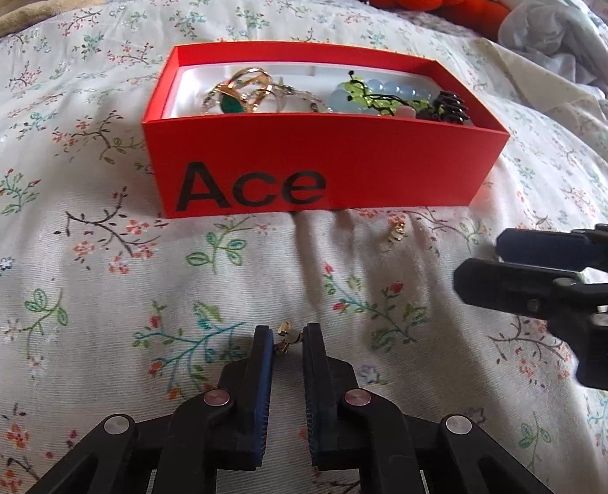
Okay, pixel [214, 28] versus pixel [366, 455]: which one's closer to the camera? Pixel [366, 455]
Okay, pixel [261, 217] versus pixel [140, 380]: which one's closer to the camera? Pixel [140, 380]
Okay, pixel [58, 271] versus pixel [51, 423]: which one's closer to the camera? Pixel [51, 423]
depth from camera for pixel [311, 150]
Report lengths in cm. Around 13.4 cm
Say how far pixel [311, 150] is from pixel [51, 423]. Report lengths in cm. Around 15.5 cm
